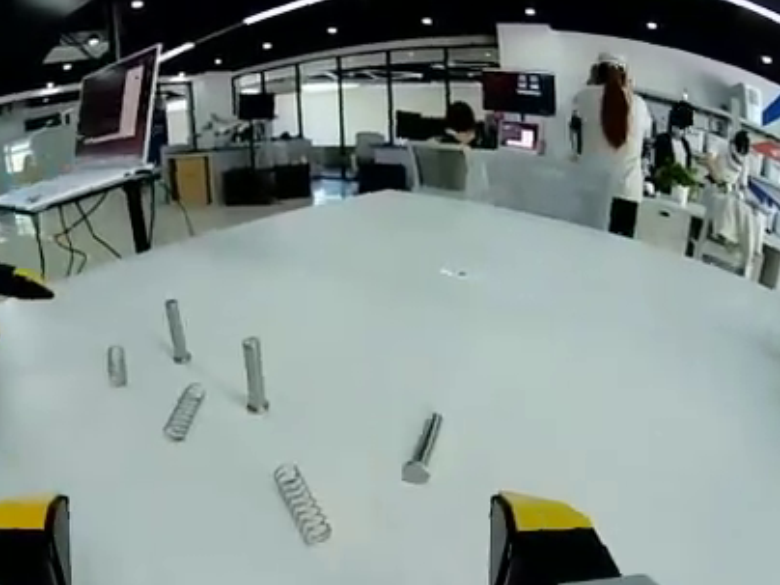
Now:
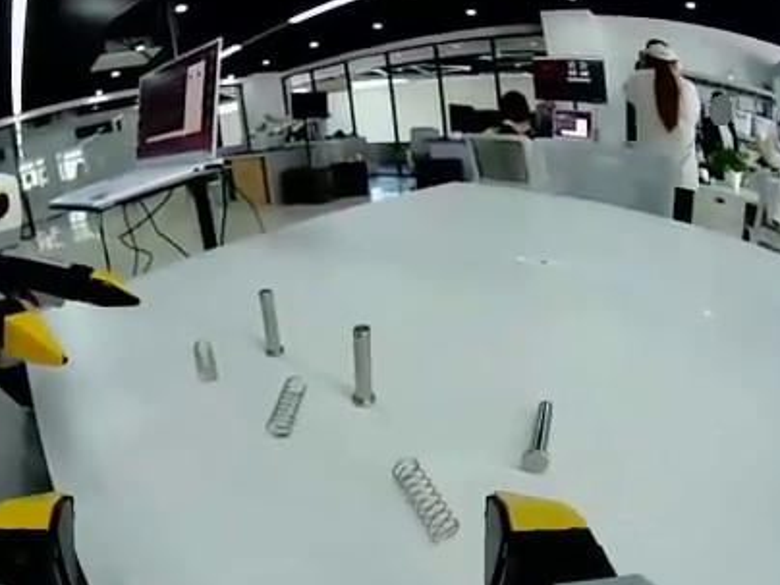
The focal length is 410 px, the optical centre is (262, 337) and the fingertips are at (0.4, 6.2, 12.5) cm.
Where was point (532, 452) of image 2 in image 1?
[412, 464]
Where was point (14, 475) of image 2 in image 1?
out of view
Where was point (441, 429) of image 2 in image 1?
[329, 438]
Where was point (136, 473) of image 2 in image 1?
[46, 470]
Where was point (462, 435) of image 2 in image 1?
[348, 443]
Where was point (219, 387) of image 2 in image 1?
[126, 391]
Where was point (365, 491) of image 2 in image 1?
[250, 495]
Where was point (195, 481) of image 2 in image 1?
[96, 480]
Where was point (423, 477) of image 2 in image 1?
[302, 483]
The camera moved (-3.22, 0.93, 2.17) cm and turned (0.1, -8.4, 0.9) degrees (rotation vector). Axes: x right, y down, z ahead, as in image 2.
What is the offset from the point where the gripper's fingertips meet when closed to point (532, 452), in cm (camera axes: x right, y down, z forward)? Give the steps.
Same point in image 1: (412, 464)
Lens distortion: too large to triangulate
Depth by eye ≈ 20.4 cm
Right of the camera ≈ 16.5 cm
Down from the camera ≈ 7.0 cm
From the fingertips = (right, down, depth) − fingertips = (16.5, 7.0, 20.4) − (0.4, 6.2, 12.5) = (16.1, 0.8, 7.9) cm
Is that point where the fingertips would close? no
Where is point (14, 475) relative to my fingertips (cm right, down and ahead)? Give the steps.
Same point in image 1: out of view, so can't triangulate
Depth by eye ≈ 27.1 cm
Right of the camera ≈ -19.9 cm
Down from the camera ≈ 11.1 cm
From the fingertips = (right, down, depth) − fingertips = (-19.9, 11.1, 27.1) − (0.4, 6.2, 12.5) = (-20.3, 4.9, 14.6) cm
Is that point where the fingertips would close? no
